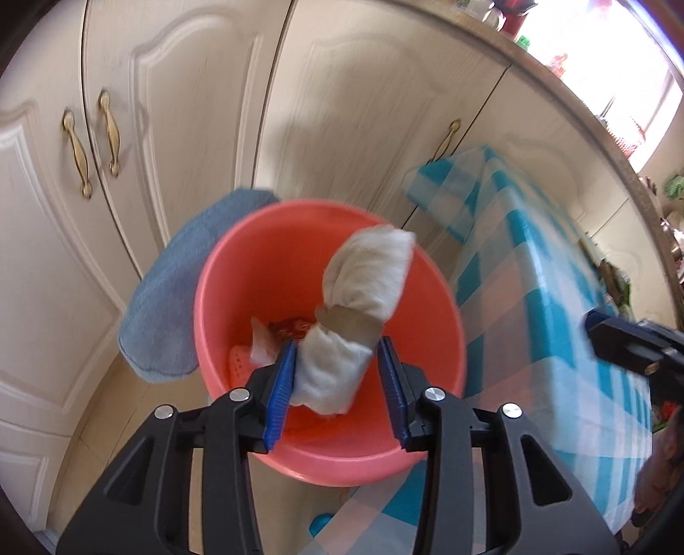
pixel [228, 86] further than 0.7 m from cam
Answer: No.
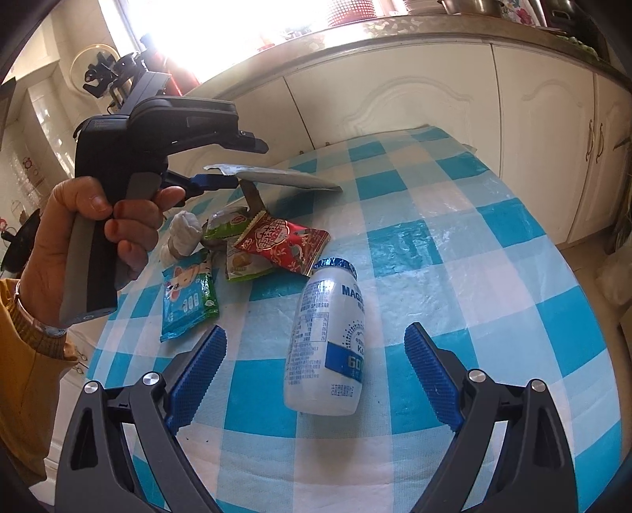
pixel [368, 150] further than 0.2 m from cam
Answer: Yes.
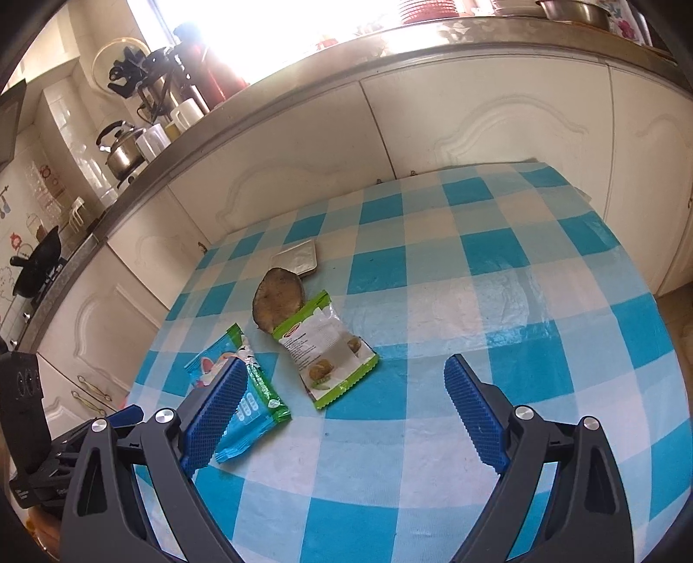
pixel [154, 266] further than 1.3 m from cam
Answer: No.
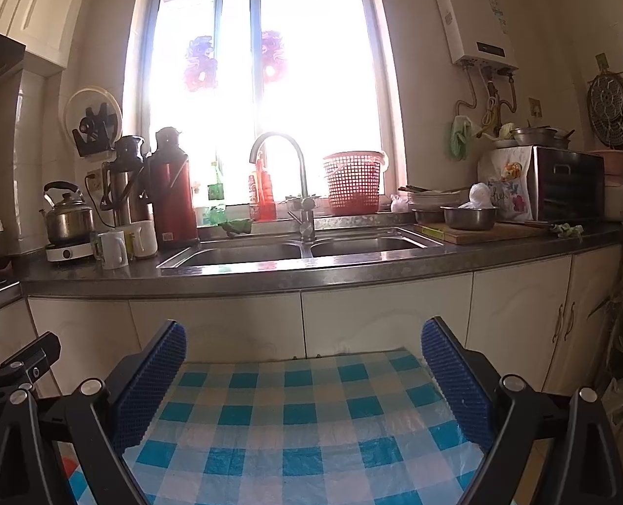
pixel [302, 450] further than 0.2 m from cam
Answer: Yes.
